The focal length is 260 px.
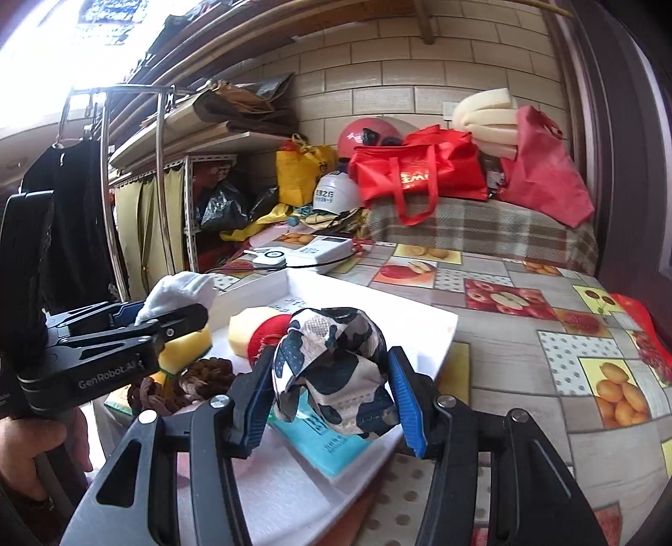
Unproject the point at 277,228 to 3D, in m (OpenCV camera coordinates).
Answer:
(-0.217, -0.219, 0.984)

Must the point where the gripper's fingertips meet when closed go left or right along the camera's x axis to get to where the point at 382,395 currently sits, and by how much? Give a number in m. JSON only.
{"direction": "right", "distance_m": 0.019}

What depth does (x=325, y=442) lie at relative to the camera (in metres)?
0.135

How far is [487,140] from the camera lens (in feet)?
1.982

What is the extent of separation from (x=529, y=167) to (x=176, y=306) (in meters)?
0.794

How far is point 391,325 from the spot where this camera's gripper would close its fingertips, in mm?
169

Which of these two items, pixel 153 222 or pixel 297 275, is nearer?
pixel 297 275

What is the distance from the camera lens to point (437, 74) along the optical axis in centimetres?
74.1

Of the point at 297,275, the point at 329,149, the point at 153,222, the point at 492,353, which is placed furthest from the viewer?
the point at 153,222

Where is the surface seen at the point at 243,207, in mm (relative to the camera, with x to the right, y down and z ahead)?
(-364, -317, 986)

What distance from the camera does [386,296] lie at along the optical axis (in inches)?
11.37

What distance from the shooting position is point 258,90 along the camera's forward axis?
2.847 feet

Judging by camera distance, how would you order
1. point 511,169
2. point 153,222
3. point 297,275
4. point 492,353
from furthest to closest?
point 153,222 → point 511,169 → point 297,275 → point 492,353

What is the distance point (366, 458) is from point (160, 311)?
0.161 m

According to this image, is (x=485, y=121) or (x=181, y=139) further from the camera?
(x=181, y=139)

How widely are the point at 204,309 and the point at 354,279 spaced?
310 mm

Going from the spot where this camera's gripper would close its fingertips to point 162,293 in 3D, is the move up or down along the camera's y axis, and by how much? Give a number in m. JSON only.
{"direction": "up", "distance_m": 0.031}

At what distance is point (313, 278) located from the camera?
0.355 meters

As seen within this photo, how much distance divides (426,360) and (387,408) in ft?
0.541

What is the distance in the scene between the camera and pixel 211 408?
71 millimetres

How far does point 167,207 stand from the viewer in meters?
0.963

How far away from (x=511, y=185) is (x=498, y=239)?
0.175 metres

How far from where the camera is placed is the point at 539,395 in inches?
6.90

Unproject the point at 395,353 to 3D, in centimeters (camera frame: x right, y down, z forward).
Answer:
(2.7, 2.9, 10.6)

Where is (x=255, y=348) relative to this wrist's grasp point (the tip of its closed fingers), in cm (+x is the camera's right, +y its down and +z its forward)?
(-6.4, 1.5, 7.2)

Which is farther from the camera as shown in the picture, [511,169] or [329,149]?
[329,149]

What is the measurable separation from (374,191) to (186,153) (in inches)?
30.95
